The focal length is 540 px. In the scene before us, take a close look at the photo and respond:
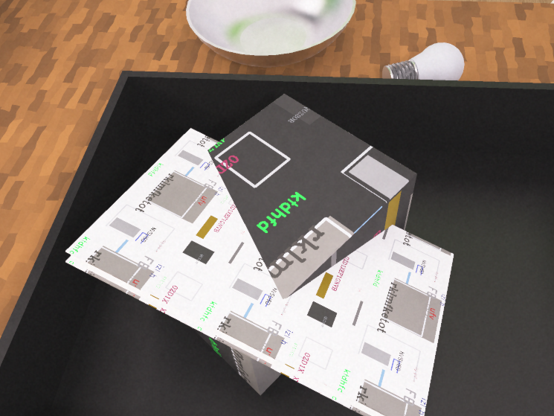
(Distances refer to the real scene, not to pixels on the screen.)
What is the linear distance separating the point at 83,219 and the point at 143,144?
12.4 centimetres

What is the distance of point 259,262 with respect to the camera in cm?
30.7

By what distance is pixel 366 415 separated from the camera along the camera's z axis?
0.27 meters

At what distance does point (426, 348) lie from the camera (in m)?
0.29

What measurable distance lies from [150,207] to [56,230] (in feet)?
0.28

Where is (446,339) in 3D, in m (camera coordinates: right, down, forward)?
(0.116, 0.090, 0.369)

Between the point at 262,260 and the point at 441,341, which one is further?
the point at 441,341

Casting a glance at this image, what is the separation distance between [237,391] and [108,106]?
24.0 cm

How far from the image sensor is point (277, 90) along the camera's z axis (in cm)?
44.2

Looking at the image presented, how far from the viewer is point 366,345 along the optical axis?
286mm

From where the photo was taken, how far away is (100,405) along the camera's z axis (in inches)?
14.03

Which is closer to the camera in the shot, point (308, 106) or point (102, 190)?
point (102, 190)

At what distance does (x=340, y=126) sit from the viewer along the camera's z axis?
46.5 cm

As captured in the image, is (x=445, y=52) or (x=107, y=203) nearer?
(x=107, y=203)

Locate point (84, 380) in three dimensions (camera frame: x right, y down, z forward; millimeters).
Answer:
(-131, 118, 368)

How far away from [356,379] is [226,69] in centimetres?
38.7

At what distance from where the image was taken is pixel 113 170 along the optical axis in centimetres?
43.2
